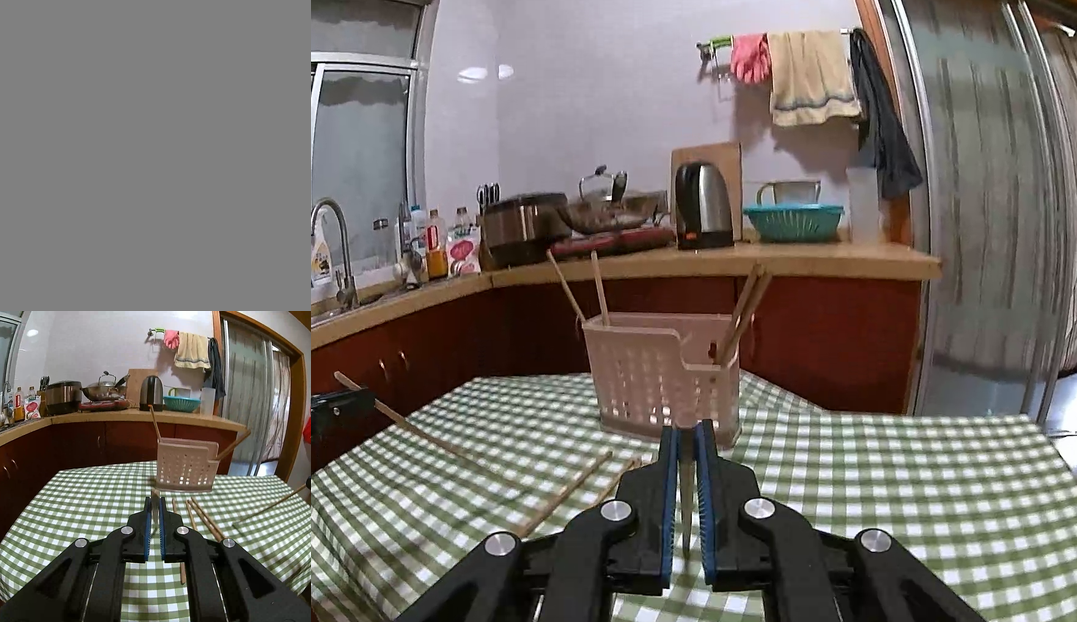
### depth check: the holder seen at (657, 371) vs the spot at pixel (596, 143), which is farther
Of the holder seen at (657, 371) and the spot at pixel (596, 143), the more remote from the camera is the spot at pixel (596, 143).

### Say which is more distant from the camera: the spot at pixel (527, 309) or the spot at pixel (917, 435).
Comparing the spot at pixel (917, 435) and the spot at pixel (527, 309), the more distant object is the spot at pixel (527, 309).

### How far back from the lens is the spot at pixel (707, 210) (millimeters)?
The camera is separated from the spot at pixel (707, 210) by 906 millimetres.

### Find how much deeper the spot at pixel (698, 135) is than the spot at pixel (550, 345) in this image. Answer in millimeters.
From the camera, the spot at pixel (698, 135) is more distant than the spot at pixel (550, 345) by 286 millimetres.

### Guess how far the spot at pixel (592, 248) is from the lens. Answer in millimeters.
Relative to the camera, the spot at pixel (592, 248) sits at a depth of 975 millimetres.

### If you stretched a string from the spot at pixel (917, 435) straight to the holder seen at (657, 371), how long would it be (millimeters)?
A straight line from the spot at pixel (917, 435) to the holder seen at (657, 371) would be 332 millimetres long.

